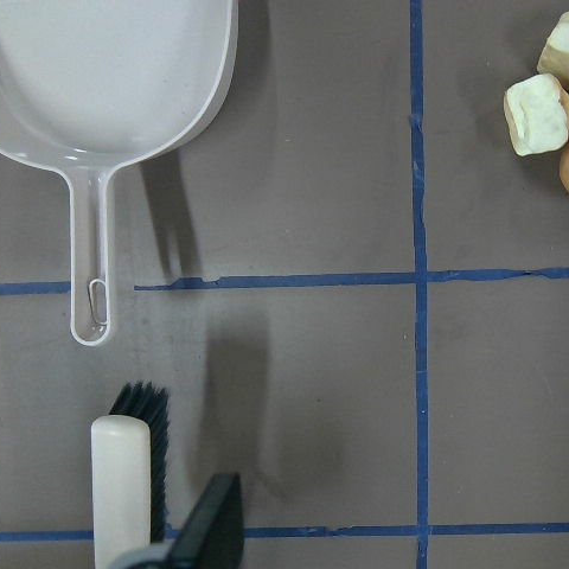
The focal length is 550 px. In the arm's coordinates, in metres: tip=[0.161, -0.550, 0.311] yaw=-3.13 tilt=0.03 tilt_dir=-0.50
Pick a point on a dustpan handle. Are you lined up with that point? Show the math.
Dustpan handle: pixel (91, 196)
Where the gripper would land: (388, 314)
Gap right in the picture ≈ -0.220 m
Gap up in the picture ≈ 0.105 m
Picture right, in the arm's axes = (cos(yaw), sin(yaw)) = (cos(-3.13), sin(-3.13)) = (-1.000, -0.012)
Picture up, in the arm's axes = (-sin(yaw), cos(yaw)) = (0.012, -1.000)
Move = gap right × picture right + gap up × picture up = -0.220 × (-1.000, -0.012) + 0.105 × (0.012, -1.000) = (0.221, -0.102) m
Goal = tip + move = (0.161, -0.550) + (0.221, -0.102) = (0.382, -0.652) m
Distance to move = √(0.221² + (-0.102)²) = 0.243 m
Lined up (within 0.02 m)? 0.243 ≥ 0.02, so no
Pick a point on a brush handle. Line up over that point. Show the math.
Brush handle: pixel (120, 438)
Where the gripper would land: (388, 314)
Gap right in the picture ≈ -0.188 m
Gap up in the picture ≈ -0.065 m
Picture right, in the arm's axes = (cos(yaw), sin(yaw)) = (cos(-3.13), sin(-3.13)) = (-1.000, -0.012)
Picture up, in the arm's axes = (-sin(yaw), cos(yaw)) = (0.012, -1.000)
Move = gap right × picture right + gap up × picture up = -0.188 × (-1.000, -0.012) + (-0.065) × (0.012, -1.000) = (0.187, 0.067) m
Goal = tip + move = (0.161, -0.550) + (0.187, 0.067) = (0.348, -0.483) m
Distance to move = √(0.187² + 0.067²) = 0.199 m
Lined up to begin with (within 0.02 m)? 0.199 ≥ 0.02, so no
